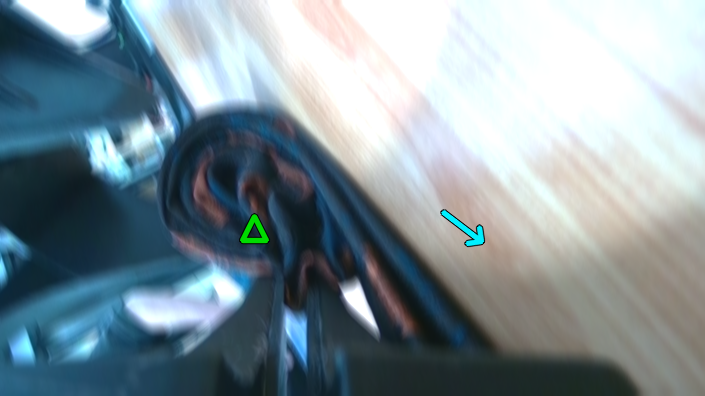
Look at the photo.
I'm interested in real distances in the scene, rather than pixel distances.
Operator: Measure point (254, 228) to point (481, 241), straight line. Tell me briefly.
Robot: I'd say 7.5 cm.
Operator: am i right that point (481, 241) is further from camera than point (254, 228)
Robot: no
